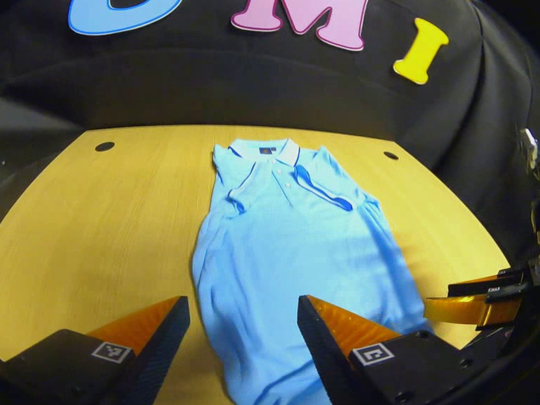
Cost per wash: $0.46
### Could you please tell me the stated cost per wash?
The stated cost per wash is $0.46.

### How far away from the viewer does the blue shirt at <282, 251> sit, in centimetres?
about 30.0 cm

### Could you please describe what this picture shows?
A light blue polo shirt lies spread out on a wooden table in front of a black backdrop with colourful letters, with black and orange gripper fingers in the foreground.

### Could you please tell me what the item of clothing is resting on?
The shirt is resting on the wooden table.

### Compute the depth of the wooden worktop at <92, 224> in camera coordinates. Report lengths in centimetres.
about 26.4 cm

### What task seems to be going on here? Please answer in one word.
Folding

